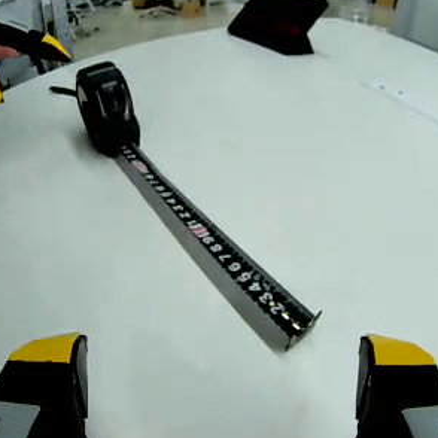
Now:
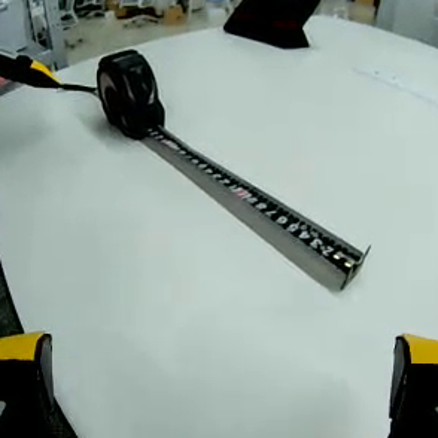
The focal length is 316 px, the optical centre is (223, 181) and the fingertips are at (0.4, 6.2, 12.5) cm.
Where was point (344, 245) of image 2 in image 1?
[295, 303]
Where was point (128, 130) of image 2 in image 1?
[101, 147]
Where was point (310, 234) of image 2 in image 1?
[262, 286]
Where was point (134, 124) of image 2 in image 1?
[106, 142]
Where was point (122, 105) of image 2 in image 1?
[96, 121]
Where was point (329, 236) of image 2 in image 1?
[282, 291]
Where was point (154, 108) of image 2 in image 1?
[129, 124]
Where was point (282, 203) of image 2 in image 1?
[238, 247]
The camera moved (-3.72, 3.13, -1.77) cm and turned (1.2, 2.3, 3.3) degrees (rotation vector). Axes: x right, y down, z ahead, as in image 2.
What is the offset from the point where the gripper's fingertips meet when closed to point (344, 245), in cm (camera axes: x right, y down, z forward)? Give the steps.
Match in image 1: (295, 303)
Lens distortion: too large to triangulate
Depth by eye ≈ 18.7 cm
Right of the camera ≈ 7.7 cm
Down from the camera ≈ 4.0 cm
Offset = (right, down, depth) − fingertips = (7.7, 4.0, 18.7) − (0.4, 6.2, 12.5) = (7.3, -2.2, 6.2) cm
If I closed now, would that point be between the fingertips? no
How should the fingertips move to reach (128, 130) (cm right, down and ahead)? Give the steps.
Match in image 1: (101, 147)
Lens distortion: too large to triangulate
Depth by eye ≈ 31.6 cm
Right of the camera ≈ -9.8 cm
Down from the camera ≈ -5.3 cm
Offset = (right, down, depth) − fingertips = (-9.8, -5.3, 31.6) − (0.4, 6.2, 12.5) = (-10.2, -11.5, 19.1) cm
If I closed now, would that point be between the fingertips? no
